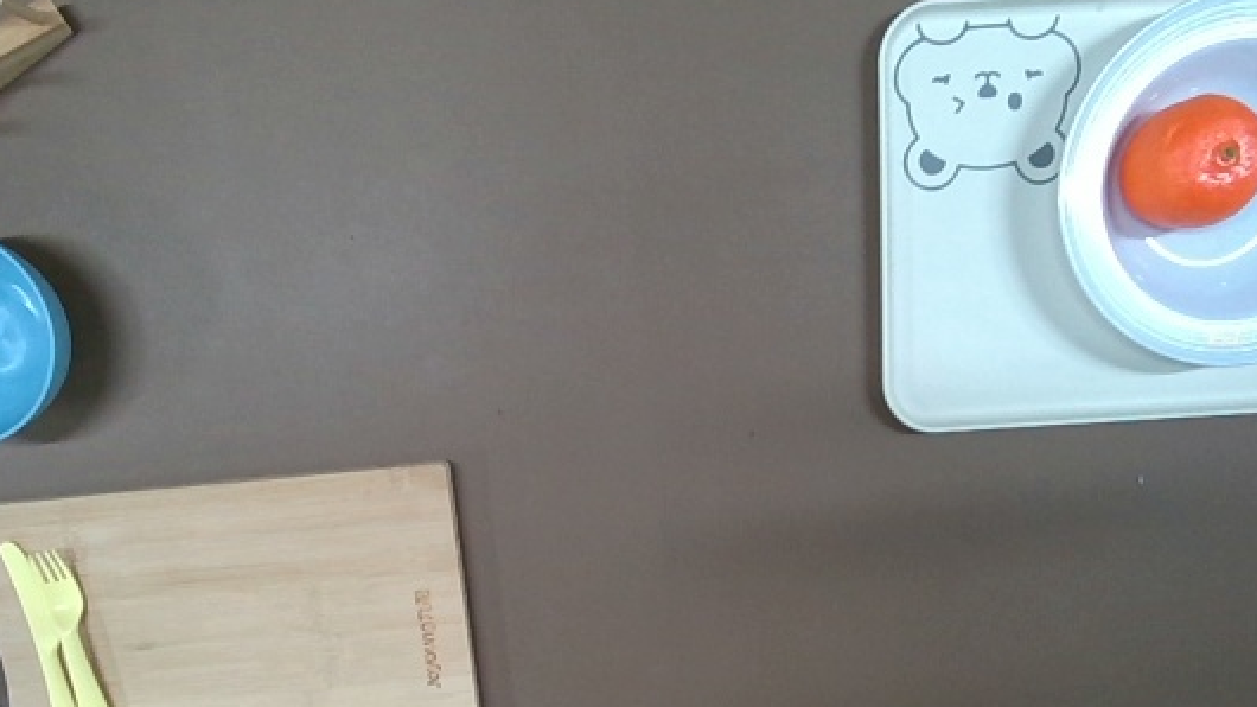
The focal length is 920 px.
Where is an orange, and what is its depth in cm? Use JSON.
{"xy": [1194, 160], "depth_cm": 53.2}
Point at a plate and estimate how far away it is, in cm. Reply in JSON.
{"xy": [1236, 290], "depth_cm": 58.9}
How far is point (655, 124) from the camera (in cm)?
57.9
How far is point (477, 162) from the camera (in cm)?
58.5
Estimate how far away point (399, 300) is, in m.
0.599
